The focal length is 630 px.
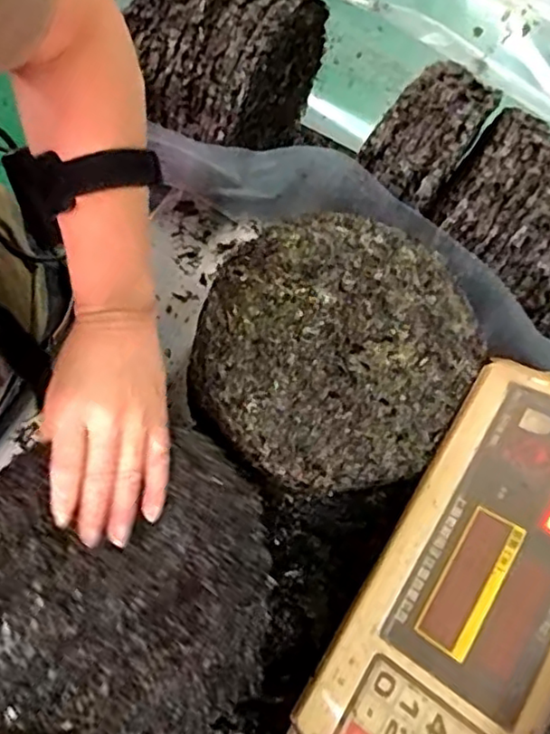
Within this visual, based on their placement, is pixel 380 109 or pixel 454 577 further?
pixel 380 109

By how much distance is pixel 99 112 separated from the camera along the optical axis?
343 mm

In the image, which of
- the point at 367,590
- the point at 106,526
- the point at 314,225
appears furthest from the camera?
the point at 314,225

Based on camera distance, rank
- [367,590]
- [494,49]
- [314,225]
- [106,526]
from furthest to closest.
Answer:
[494,49]
[314,225]
[367,590]
[106,526]

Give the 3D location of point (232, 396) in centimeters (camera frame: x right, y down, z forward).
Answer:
(-3.0, 2.0, 44.0)

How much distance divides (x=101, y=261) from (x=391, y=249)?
0.221 m

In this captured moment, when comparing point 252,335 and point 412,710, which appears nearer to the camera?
point 412,710

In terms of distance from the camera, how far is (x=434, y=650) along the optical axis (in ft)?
1.296

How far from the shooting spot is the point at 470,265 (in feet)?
1.657

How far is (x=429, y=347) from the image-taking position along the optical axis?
47.6 cm

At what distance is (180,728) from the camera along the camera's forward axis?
0.409m

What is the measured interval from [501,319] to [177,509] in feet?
0.927

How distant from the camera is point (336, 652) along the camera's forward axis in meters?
0.415

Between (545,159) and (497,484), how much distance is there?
0.887 feet

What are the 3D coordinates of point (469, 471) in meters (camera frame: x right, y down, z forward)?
(0.124, 0.065, 0.430)

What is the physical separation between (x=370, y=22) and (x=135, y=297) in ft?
1.304

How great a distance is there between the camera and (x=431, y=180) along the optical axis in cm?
50.9

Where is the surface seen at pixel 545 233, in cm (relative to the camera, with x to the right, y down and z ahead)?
(21.0, -10.6, 50.6)

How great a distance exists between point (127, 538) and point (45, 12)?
11.29 inches

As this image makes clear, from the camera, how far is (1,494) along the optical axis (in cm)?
35.0

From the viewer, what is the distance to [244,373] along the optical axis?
0.445m

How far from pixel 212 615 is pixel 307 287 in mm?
229
